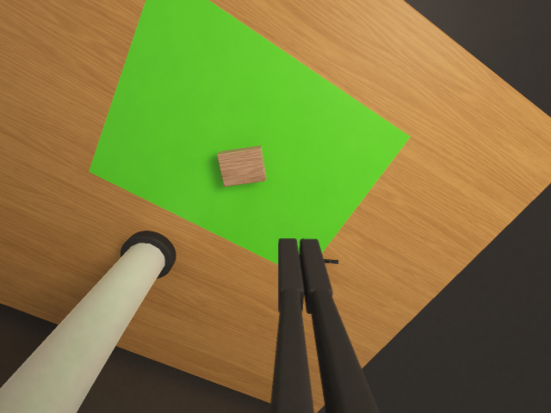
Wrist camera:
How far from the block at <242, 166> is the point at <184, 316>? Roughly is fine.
I'd say 34 centimetres.

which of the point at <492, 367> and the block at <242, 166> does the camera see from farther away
The point at <492, 367> lies farther out.

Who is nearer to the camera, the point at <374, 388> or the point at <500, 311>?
The point at <500, 311> is in front.

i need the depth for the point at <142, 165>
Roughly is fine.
The depth is 43 centimetres.

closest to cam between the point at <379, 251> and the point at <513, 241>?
The point at <379, 251>, I think.

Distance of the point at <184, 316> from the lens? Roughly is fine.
Its depth is about 55 centimetres.

